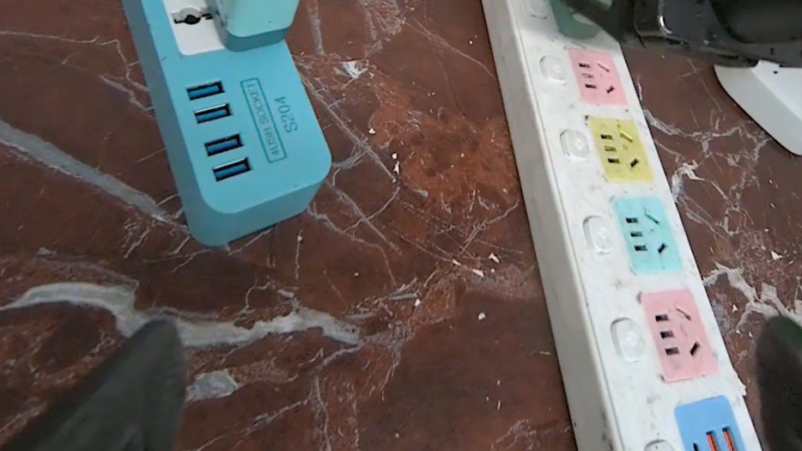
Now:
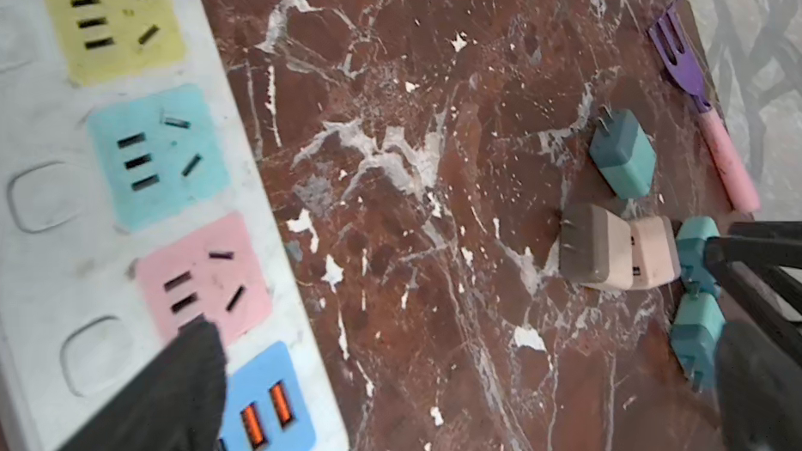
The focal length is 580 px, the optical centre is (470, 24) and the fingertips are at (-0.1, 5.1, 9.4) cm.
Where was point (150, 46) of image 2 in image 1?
[635, 169]
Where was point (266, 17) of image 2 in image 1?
[671, 177]
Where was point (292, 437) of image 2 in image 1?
out of view
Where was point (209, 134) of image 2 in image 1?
[668, 232]
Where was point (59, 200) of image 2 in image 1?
[605, 239]
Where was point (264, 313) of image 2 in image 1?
[713, 369]
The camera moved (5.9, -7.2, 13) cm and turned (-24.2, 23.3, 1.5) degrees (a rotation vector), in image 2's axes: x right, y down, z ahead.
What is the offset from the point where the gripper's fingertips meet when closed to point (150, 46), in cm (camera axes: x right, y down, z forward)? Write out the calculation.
Same point in image 1: (635, 169)
Lens distortion: small
Corrected for the turn = (635, 169) rotated by (24.2, -23.3, -1.5) degrees = (391, -85)
Shift in x = 391 - 150 = 241 px
Pixels from centre = 391 - 470 = -79 px
Depth = (focal length * move right - pixels from centre * move ahead) / shift = (580 * 5.9 - (-79) * 13) / 241 = (3422 - (-1027)) / 241 = 4449 / 241 = 18.5 cm
Right of the camera = (x - centre x) * depth / focal length = (150 - 470) * 18.5 / 580 = -10.2 cm
Down from the camera = (y - centre y) * depth / focal length = (46 - 24) * 18.5 / 580 = 0.7 cm
From the fingertips = (right, down, depth) - fingertips = (-10.2, 0.7, 18.5) - (-0.1, 5.1, 9.4) = (-10.1, -4.4, 9.1) cm
Would the fingertips close on that exact spot? no
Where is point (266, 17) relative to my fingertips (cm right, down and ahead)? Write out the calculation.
Same point in image 1: (671, 177)
Lens distortion: small
Corrected for the turn = (671, 177) rotated by (24.2, -23.3, -1.5) degrees = (423, -79)
Shift in x = 423 - 266 = 157 px
Pixels from centre = 423 - 470 = -47 px
Depth = (focal length * move right - pixels from centre * move ahead) / shift = (580 * 5.9 - (-47) * 13) / 157 = (3422 - (-611)) / 157 = 4033 / 157 = 25.7 cm
Right of the camera = (x - centre x) * depth / focal length = (266 - 470) * 25.7 / 580 = -9.0 cm
Down from the camera = (y - centre y) * depth / focal length = (17 - 24) * 25.7 / 580 = -0.3 cm
From the fingertips = (right, down, depth) - fingertips = (-9.0, -0.3, 25.7) - (-0.1, 5.1, 9.4) = (-8.9, -5.4, 16.3) cm
Would the fingertips close on that exact spot? no
